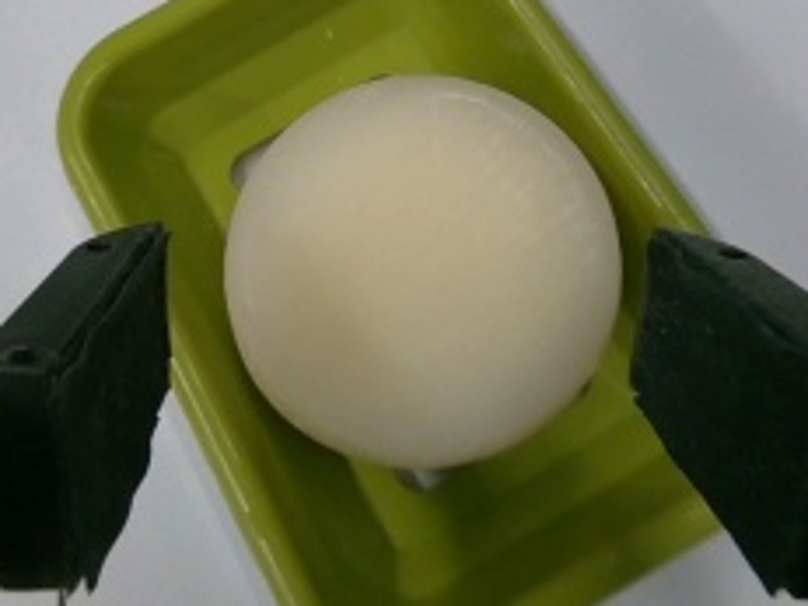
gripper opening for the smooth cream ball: 65 mm
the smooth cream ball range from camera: 120 mm
